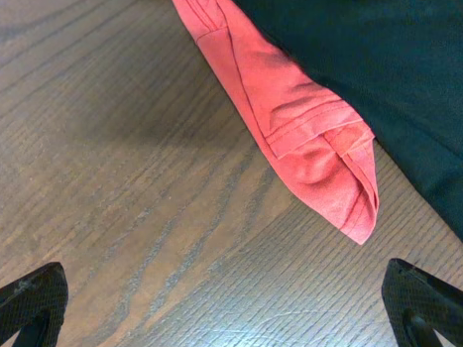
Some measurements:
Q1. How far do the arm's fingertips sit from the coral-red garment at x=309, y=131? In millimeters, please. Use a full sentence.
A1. The Euclidean distance from the gripper fingertips to the coral-red garment at x=309, y=131 is 145 millimeters.

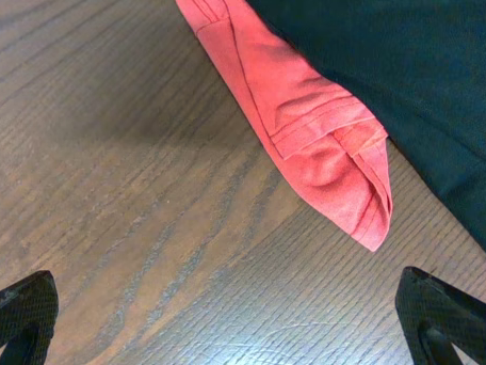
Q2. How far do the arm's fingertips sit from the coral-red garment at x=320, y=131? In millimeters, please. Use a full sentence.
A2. The Euclidean distance from the gripper fingertips to the coral-red garment at x=320, y=131 is 145 millimeters.

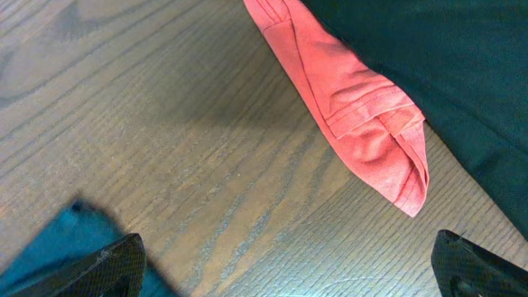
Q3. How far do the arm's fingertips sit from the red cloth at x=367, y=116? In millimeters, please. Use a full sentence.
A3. The Euclidean distance from the gripper fingertips to the red cloth at x=367, y=116 is 145 millimeters.

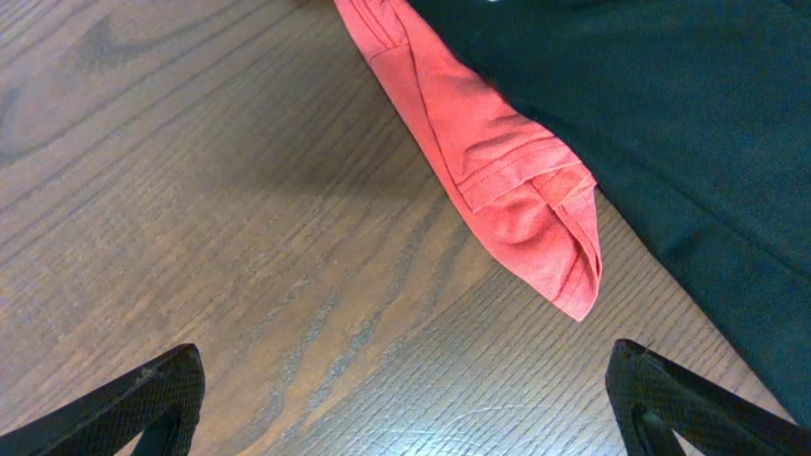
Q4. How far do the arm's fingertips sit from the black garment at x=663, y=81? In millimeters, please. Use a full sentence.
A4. The Euclidean distance from the gripper fingertips to the black garment at x=663, y=81 is 228 millimeters.

